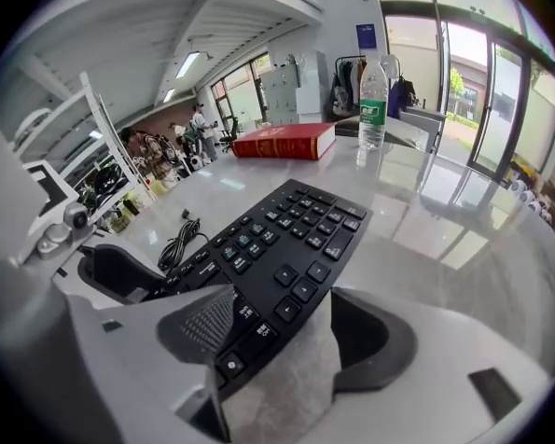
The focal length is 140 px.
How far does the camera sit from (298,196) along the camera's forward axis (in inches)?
7.43

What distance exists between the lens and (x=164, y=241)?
0.659ft

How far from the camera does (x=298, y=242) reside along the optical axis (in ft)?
0.412

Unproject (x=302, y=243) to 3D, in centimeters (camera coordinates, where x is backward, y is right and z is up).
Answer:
(-12.7, 2.3, -2.0)

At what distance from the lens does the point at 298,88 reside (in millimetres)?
1982

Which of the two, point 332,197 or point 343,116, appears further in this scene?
point 343,116

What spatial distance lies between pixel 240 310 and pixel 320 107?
2918 mm

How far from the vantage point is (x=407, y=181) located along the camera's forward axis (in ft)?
0.598

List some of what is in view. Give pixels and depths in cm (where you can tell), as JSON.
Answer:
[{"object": "water bottle", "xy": [372, 109]}, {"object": "red book", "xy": [283, 141], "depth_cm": 29.8}]

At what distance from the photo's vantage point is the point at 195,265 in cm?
14.0

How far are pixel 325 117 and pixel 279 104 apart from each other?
1.077m

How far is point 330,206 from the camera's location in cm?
16.6

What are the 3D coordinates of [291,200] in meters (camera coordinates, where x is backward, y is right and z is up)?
(-0.185, 0.019, 0.029)

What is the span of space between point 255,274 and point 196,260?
0.246 feet

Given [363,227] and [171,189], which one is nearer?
[363,227]

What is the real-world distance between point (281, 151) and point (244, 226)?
0.235 meters

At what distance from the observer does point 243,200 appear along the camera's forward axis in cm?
22.9

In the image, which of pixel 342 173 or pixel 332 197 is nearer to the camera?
pixel 332 197
